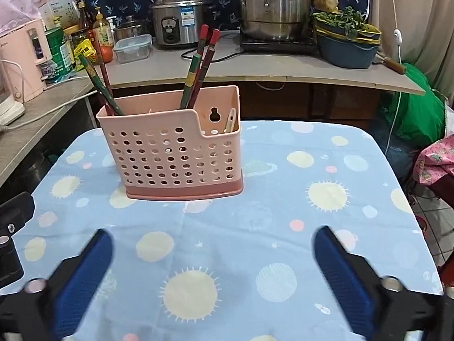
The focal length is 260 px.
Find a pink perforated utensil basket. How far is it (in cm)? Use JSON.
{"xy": [169, 153], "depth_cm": 33.0}
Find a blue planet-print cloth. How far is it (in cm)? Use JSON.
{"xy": [213, 317], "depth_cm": 23.7}
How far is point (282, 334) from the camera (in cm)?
21.2
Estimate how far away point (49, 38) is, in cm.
68.7
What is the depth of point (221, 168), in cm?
35.0
